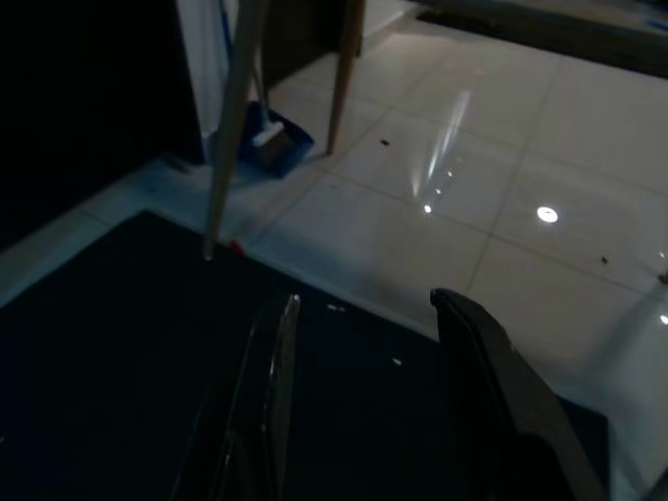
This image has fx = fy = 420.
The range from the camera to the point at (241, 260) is 1.127 metres.
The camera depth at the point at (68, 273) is 1.049 metres.
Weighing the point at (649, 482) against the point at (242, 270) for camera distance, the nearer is the point at (649, 482).
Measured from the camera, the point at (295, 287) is 1.075 metres away.
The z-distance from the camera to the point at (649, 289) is 1.153 metres.
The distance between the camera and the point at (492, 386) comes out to 0.072 metres.
